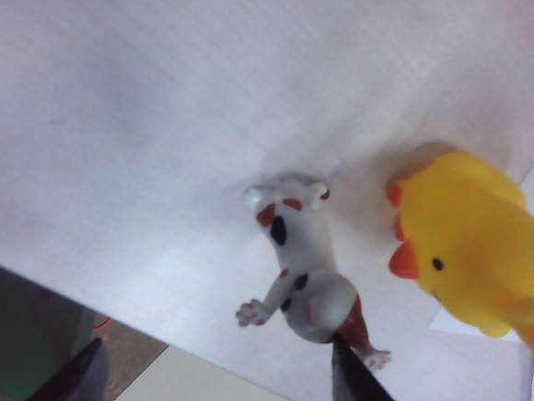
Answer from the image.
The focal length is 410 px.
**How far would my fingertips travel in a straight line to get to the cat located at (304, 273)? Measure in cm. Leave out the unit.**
2.6

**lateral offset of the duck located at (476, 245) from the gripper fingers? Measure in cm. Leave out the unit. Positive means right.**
6.3

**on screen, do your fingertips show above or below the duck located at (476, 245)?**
below

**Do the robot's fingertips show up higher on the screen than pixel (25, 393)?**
yes

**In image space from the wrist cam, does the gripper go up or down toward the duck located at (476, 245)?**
up

